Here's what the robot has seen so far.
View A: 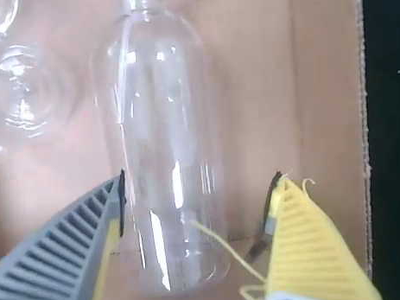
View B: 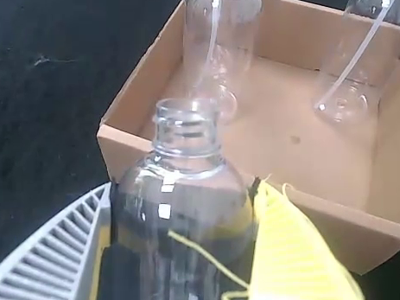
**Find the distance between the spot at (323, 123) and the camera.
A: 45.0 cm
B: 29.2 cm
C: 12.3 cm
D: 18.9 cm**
B

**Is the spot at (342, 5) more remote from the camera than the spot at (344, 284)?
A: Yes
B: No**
A

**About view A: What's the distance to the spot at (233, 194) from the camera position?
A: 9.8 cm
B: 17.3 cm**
B

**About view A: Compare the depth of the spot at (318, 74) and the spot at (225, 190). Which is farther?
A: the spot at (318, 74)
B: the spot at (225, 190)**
B

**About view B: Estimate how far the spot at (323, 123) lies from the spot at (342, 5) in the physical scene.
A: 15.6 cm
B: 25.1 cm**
A

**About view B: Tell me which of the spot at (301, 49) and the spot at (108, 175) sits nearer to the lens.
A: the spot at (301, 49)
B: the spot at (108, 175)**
B

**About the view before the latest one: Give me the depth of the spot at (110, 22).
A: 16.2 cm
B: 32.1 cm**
A

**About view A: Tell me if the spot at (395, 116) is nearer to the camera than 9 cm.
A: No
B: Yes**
A

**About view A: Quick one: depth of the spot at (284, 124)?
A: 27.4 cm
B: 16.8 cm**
B

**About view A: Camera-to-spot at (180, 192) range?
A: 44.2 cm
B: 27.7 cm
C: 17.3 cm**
C

